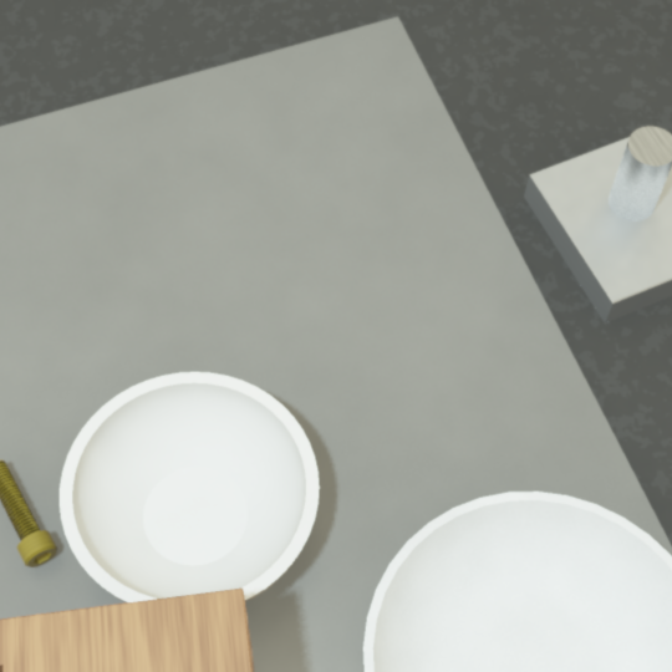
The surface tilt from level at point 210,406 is 57 degrees.
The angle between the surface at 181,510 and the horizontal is 0 degrees.
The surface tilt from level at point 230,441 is 41 degrees.
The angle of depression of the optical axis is 61 degrees.
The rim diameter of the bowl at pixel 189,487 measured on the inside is 8 centimetres.
